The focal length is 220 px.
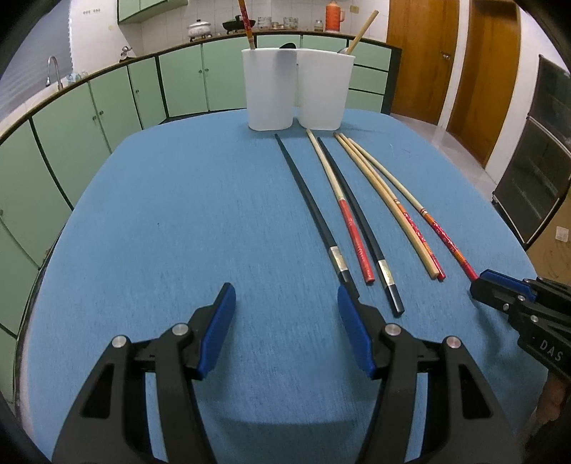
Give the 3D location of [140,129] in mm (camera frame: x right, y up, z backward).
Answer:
(-1216, 861, -1404)

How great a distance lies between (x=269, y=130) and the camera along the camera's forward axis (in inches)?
11.64

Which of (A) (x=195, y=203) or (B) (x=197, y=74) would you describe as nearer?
(A) (x=195, y=203)

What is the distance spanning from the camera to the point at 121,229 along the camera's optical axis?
6.64 inches

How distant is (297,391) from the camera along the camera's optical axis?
94mm

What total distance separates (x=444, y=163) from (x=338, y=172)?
205 mm

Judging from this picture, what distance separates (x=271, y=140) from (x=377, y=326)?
258 mm

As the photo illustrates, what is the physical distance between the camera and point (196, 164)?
236 millimetres

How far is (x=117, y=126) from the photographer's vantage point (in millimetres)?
1105

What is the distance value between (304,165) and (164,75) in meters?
2.167

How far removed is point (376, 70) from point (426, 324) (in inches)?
78.34

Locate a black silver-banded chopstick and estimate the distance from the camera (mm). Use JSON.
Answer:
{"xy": [321, 229], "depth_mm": 166}

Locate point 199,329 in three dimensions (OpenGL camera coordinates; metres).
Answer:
(-0.035, -0.039, -0.078)

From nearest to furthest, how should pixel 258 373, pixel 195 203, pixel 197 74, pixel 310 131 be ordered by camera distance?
pixel 258 373 → pixel 195 203 → pixel 310 131 → pixel 197 74

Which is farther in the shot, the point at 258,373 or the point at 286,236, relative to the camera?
the point at 286,236

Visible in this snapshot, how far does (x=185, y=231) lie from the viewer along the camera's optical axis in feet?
0.549

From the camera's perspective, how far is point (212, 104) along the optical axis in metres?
1.713

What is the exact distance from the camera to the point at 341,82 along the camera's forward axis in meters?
0.243
